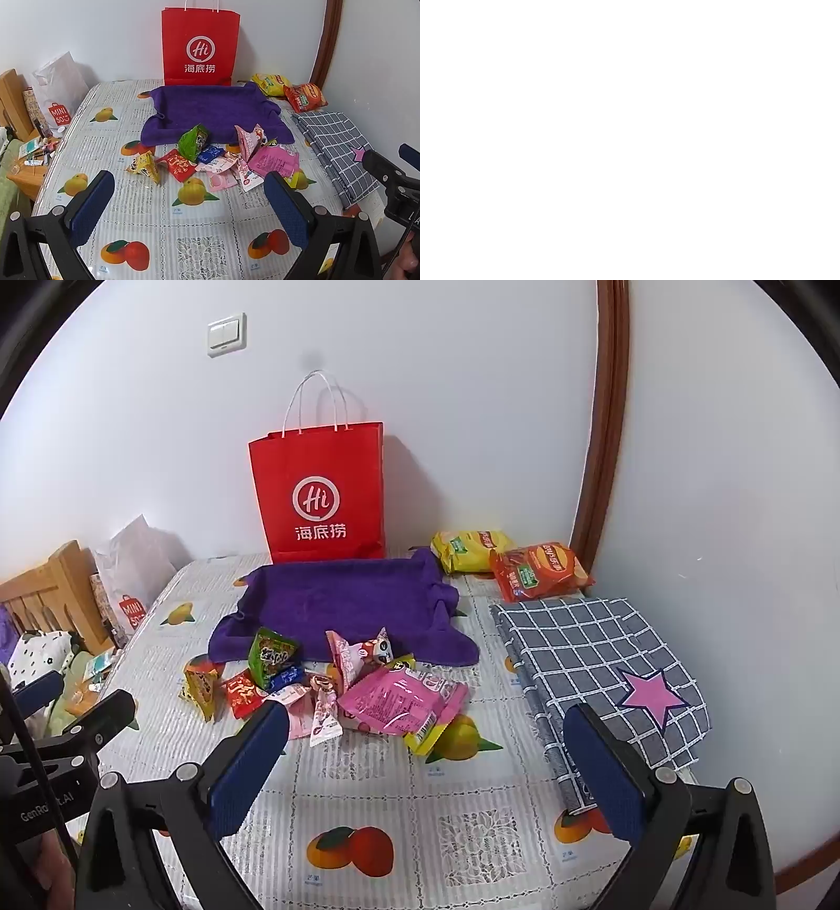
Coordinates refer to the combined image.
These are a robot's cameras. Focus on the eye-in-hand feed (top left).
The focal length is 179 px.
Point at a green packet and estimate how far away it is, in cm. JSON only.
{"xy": [192, 143], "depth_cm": 35.4}
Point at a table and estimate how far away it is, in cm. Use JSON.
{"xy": [145, 213], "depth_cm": 27.9}
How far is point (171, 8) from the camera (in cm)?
48.9
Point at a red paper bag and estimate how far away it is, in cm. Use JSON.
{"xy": [201, 47], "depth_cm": 49.2}
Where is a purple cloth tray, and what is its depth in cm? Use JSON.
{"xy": [209, 108], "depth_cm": 52.3}
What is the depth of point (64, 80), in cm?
49.5
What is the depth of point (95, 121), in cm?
46.3
